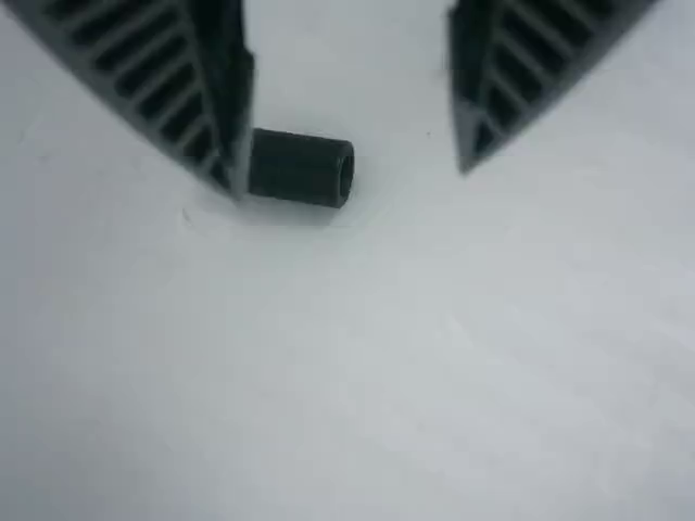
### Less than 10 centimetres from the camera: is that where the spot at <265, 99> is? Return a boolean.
false

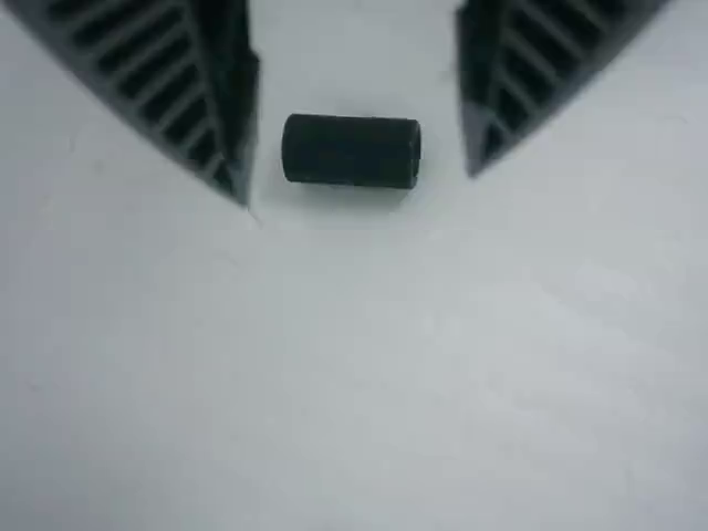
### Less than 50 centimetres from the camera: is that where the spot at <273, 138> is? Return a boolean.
true

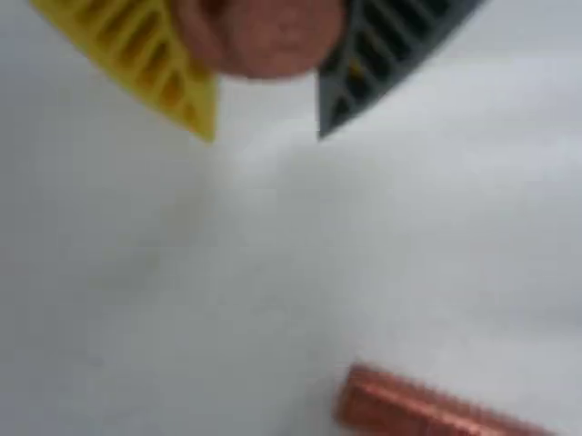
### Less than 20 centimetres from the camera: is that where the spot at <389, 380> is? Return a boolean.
true

